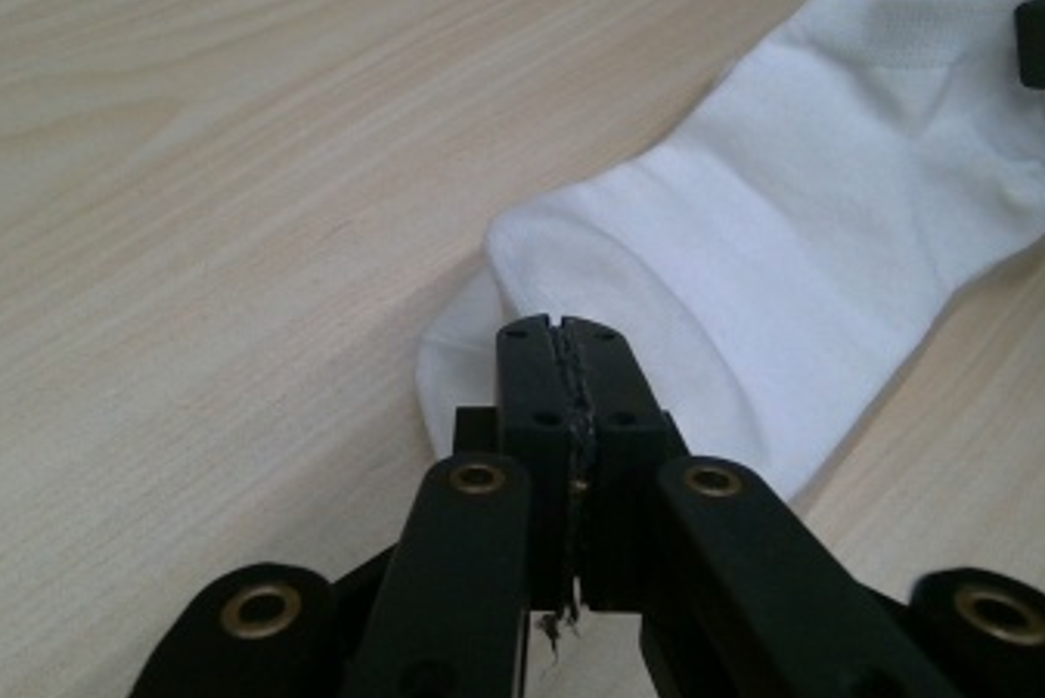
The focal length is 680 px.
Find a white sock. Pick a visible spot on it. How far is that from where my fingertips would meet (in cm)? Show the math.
Where the fingertips would meet: pixel (556, 386), depth ≈ 11.4 cm
White sock: pixel (770, 249), depth ≈ 17.1 cm
Forward = object depth − fingertip depth = 17.1 − 11.4 = 5.7 cm
Right of the fingertips ≈ 5.9 cm
Down from the fingertips ≈ -3.1 cm
Straight-line distance = √(forward² + right² + down²) = √(5.7² + 5.9² + (-3.1)²) = 8.8 cm
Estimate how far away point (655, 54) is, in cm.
21.7
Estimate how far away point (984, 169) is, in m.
0.174
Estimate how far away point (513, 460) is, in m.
0.075
